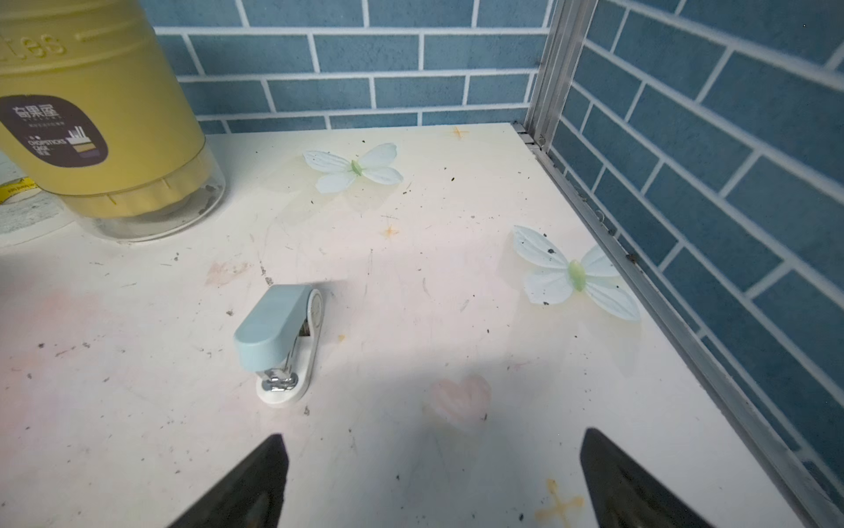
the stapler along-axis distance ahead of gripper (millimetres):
53
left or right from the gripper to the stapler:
left
